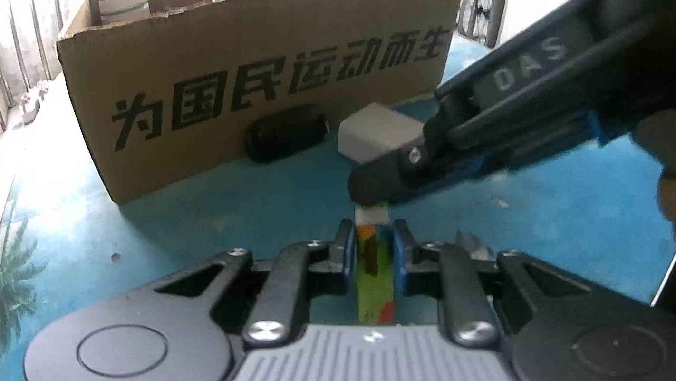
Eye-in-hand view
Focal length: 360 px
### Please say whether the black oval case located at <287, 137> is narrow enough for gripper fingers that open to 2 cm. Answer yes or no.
No.

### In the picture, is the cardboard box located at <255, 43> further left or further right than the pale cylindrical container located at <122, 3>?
Right.

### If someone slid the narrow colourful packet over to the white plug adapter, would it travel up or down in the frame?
Up.

